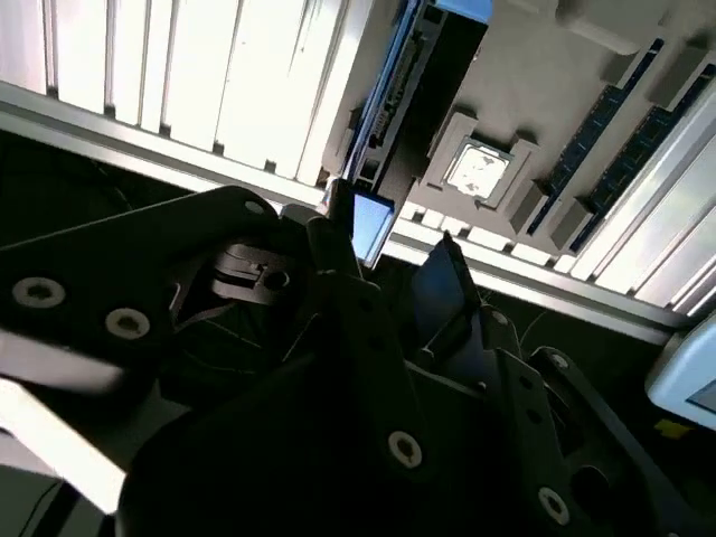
How far is the disk at column 371, row 222 to the grey tray at column 537, row 67?
1) 7.3 inches
2) 4.1 inches

1

Determine the distance from pixel column 25, row 210 to pixel column 92, row 227.
1) 62.3 inches
2) 24.6 inches
3) 39.1 inches
4) 15.5 inches

1

The grey tray at column 537, row 67 is how far from the camera?
1) 6.1 inches
2) 19.8 inches
3) 11.0 inches
4) 35.8 inches

3

Distance from camera to the disk at column 371, row 222: does it exceed 10 inches?
1) Yes
2) No

2

In terms of depth, which comes first from the camera: pixel column 131, row 56 or pixel column 131, row 185?
1) pixel column 131, row 185
2) pixel column 131, row 56

2

Pixel column 638, row 293 — depth?
1) 25.0 inches
2) 14.9 inches
3) 8.8 inches
4) 42.1 inches

2

Between pixel column 668, row 507 and pixel column 25, row 210, which is at greater depth?
1) pixel column 25, row 210
2) pixel column 668, row 507

1

